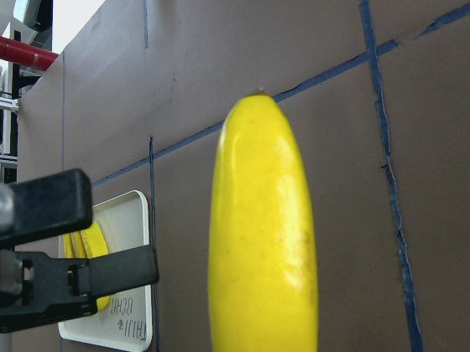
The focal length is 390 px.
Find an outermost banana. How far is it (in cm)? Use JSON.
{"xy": [263, 271], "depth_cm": 12.2}
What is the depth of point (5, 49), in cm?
110.8
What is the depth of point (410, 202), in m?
0.339
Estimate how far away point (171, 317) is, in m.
0.583
